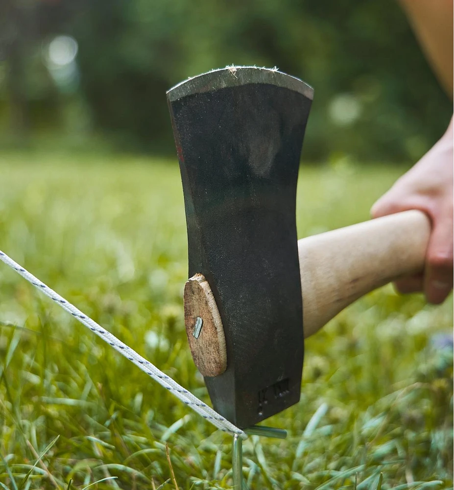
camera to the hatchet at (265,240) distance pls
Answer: 363 millimeters
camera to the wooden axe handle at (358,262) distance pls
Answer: 414 millimeters
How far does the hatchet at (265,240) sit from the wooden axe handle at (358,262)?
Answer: 72 millimeters
